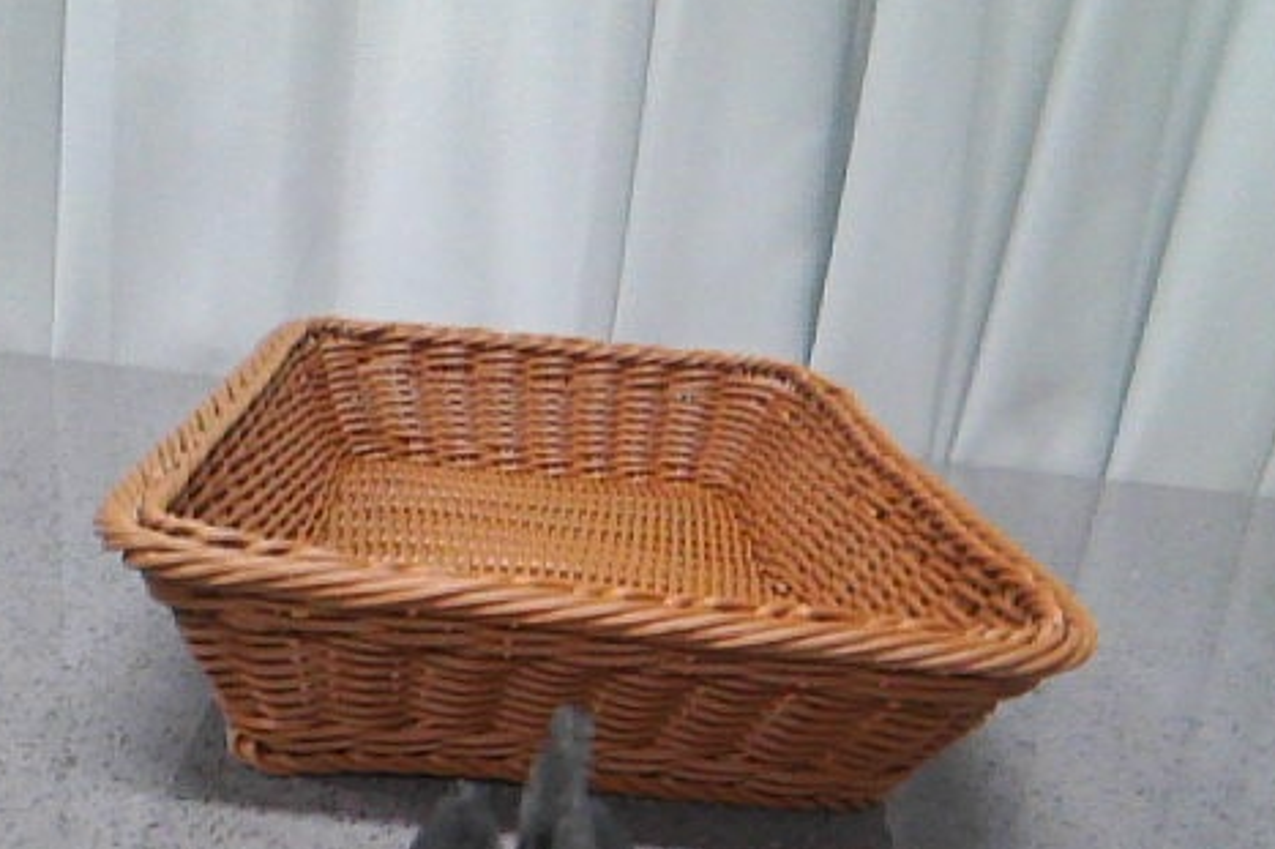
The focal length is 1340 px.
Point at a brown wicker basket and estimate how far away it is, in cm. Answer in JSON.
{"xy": [416, 539], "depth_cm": 50.9}
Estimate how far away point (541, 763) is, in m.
0.120
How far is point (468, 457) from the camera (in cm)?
61.1
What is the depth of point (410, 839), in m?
0.323
